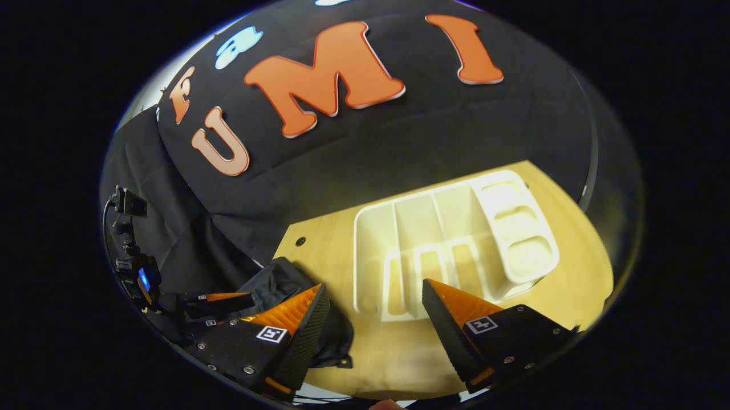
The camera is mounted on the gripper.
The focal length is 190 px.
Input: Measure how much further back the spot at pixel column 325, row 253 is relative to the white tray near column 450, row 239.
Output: around 201 mm
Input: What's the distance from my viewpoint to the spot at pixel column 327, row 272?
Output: around 535 mm
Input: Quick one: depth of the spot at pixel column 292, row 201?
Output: around 696 mm
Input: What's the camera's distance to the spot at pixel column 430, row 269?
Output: around 388 mm
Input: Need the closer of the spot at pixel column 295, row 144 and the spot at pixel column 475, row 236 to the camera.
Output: the spot at pixel column 475, row 236
